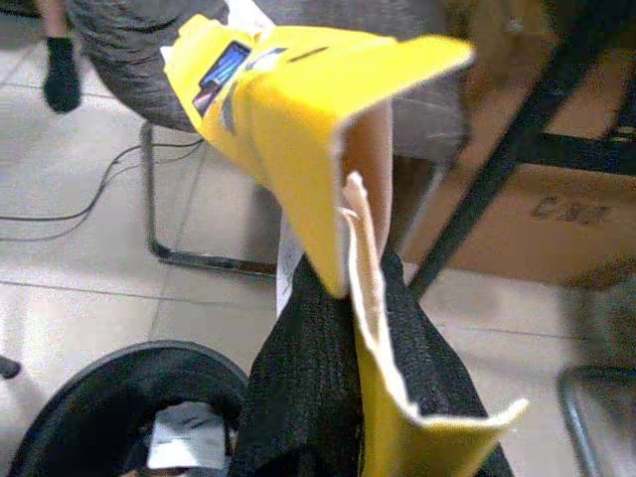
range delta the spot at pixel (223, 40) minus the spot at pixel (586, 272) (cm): -69
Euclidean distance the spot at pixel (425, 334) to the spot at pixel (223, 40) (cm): 14
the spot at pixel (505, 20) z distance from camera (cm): 48
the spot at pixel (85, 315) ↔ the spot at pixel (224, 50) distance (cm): 76
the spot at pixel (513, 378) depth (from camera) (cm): 78
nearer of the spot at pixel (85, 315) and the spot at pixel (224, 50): spot at pixel (224, 50)
